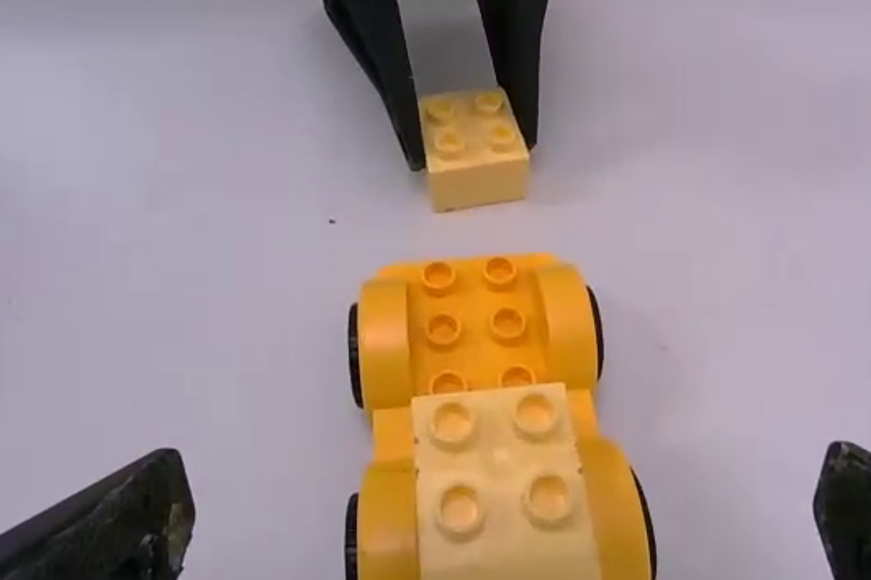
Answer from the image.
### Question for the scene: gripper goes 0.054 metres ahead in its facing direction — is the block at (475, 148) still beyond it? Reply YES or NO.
YES.

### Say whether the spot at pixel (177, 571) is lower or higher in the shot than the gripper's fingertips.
Lower.

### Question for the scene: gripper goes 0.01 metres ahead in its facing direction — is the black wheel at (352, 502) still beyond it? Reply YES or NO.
YES.

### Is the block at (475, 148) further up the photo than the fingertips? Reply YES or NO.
YES.

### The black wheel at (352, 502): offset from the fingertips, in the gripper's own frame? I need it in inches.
1.2 inches to the left, 1.2 inches down, 1.0 inches forward.

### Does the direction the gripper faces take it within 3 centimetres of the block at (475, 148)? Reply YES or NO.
YES.

